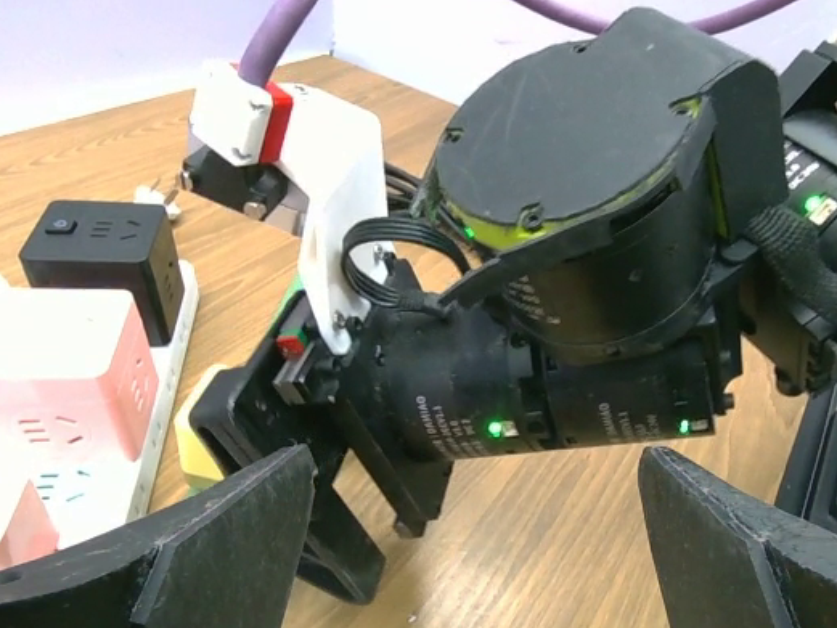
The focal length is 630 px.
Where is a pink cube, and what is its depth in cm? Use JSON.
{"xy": [69, 373], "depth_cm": 26.0}
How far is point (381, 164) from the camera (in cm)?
19.1
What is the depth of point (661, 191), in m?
0.120
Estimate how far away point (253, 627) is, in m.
0.115
